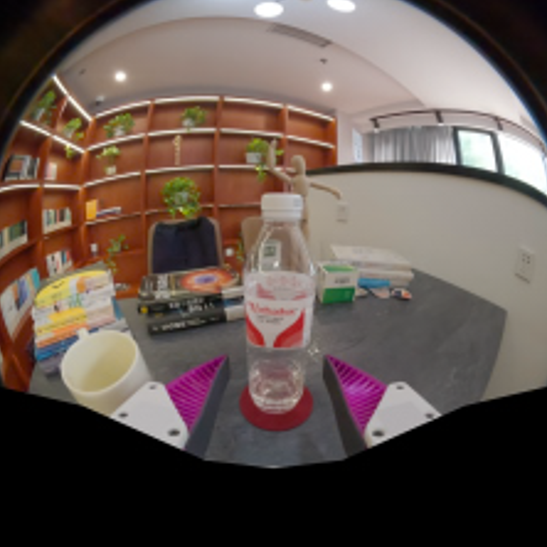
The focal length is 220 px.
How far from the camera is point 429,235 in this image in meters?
0.64

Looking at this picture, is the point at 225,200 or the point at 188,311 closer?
the point at 188,311

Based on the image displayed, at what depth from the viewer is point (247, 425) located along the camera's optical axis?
0.19 metres

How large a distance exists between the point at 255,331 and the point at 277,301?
0.112 feet

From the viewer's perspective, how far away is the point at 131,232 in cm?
204.8

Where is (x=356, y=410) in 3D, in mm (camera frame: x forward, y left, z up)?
(82, -39, -65)

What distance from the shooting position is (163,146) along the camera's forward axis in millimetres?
1832

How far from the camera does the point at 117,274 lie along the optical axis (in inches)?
79.92

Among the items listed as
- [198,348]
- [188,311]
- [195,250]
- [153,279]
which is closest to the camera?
[198,348]

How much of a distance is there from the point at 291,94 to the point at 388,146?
154.1cm

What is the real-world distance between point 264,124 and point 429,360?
279.3 centimetres

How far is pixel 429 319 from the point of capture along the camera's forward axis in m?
0.38

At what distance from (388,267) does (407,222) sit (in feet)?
1.16

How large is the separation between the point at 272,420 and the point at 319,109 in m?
3.24

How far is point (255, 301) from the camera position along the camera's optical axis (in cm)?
16.3

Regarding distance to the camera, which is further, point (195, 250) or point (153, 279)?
point (195, 250)

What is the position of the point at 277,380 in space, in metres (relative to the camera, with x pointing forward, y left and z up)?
(0.183, -0.003, -0.100)

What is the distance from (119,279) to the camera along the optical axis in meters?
2.06

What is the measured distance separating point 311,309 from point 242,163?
247.4 cm

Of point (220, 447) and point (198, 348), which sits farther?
point (198, 348)

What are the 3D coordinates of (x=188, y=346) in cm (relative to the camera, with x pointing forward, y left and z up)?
(32.0, 13.9, -11.9)

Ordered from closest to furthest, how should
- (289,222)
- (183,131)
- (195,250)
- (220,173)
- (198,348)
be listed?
(289,222) → (198,348) → (195,250) → (183,131) → (220,173)

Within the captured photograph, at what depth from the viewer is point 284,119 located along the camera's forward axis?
6.854ft
